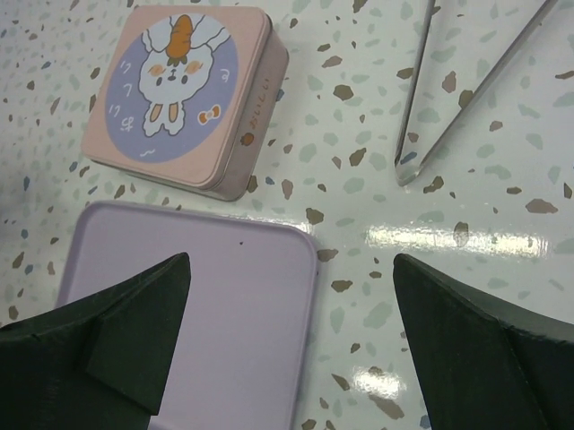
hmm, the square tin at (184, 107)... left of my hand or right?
Left
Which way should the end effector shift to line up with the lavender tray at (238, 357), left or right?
Left
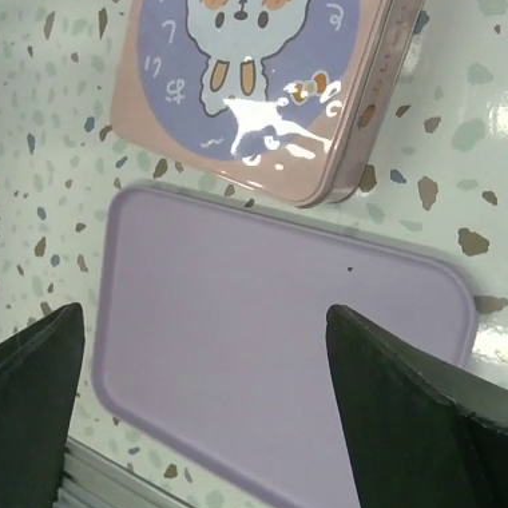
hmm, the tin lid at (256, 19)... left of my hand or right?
Right
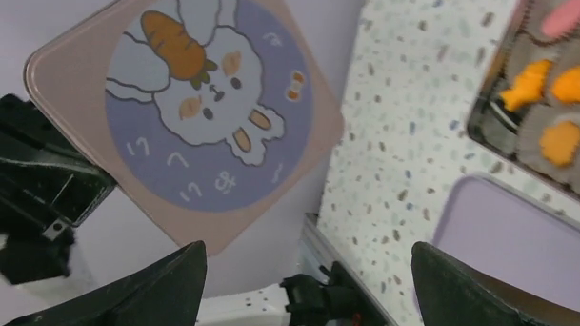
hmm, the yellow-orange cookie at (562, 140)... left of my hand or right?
Right
